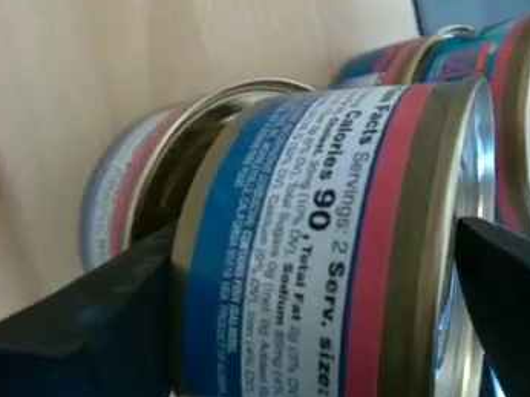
From the end effector fingertips to the tin @ (325, 345) it is 3.8 centimeters.
